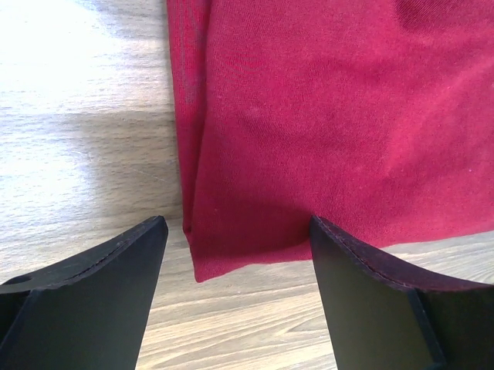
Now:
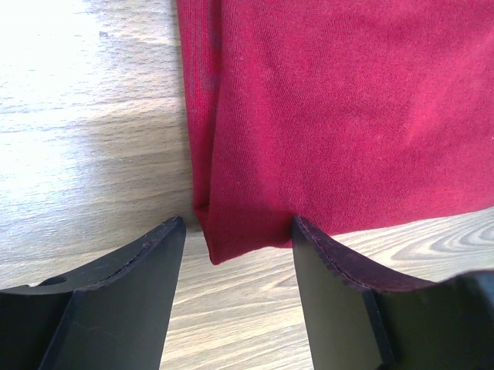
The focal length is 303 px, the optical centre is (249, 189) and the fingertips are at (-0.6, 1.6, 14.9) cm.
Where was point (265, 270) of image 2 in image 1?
[280, 319]
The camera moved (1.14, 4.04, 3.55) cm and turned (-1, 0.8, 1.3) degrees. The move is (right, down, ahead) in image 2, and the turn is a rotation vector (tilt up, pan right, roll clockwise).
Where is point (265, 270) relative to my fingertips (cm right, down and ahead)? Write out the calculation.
Same point in image 1: (280, 319)
Lens distortion: small
Without the rotation = (280, 319) rotated by (1, -0.8, -1.3) degrees = (278, 312)
Shift in y = 312 - 270 = 42 px
Pixels from centre = 312 - 189 = 123 px
Depth = (focal length × move down - pixels from centre × move ahead) / shift = (303 × 4.04 - 123 × 3.55) / 42 = (1224.12 - 436.65) / 42 = 787.47 / 42 = 18.7 cm
Right of the camera = (x - centre x) × depth / focal length = (265 - 249) × 18.7 / 303 = 1.0 cm
Down from the camera = (y - centre y) × depth / focal length = (270 - 189) × 18.7 / 303 = 5.0 cm
Offset = (right, down, depth) - fingertips = (1.0, 5.0, 18.7) - (-0.6, 1.6, 14.9) = (1.6, 3.4, 3.8) cm
Between the fingers? no
